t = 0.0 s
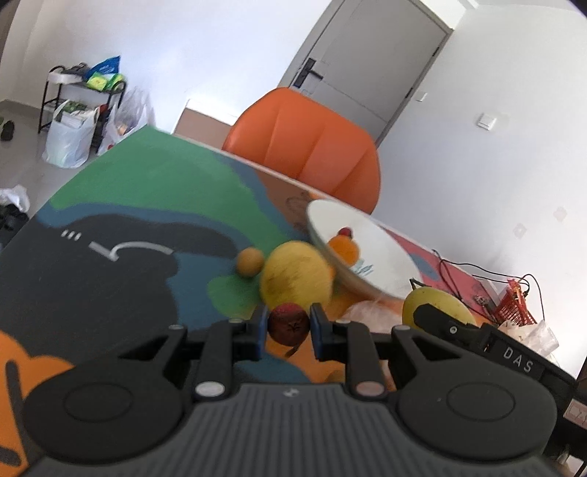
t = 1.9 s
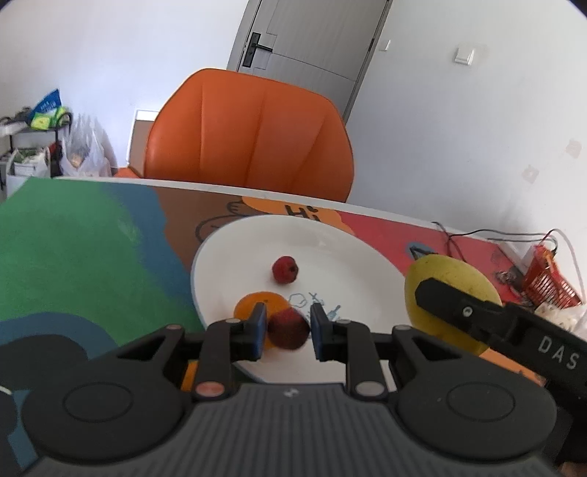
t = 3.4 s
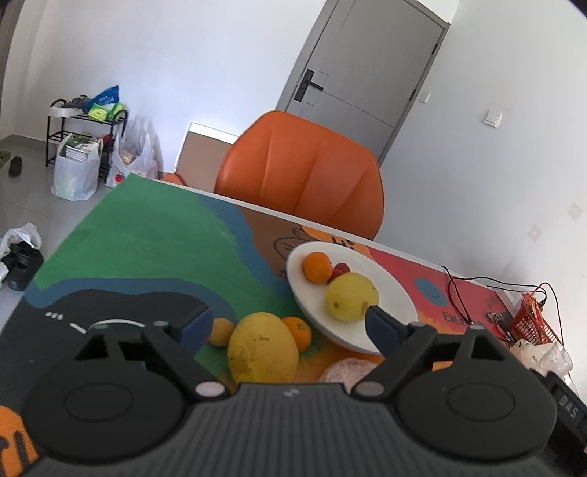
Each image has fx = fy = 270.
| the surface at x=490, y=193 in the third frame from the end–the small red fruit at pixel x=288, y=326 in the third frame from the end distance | 1256 millimetres |
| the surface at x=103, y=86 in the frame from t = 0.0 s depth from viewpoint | 1198 millimetres |
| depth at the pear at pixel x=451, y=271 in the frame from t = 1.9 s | 143 millimetres |
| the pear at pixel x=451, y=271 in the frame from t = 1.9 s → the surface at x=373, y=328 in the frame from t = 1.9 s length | 110 millimetres |
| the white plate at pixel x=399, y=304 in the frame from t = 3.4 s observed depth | 377 millimetres |
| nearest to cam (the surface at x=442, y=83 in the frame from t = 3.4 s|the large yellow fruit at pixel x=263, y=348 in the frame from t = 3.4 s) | The large yellow fruit at pixel x=263, y=348 in the frame from t = 3.4 s |
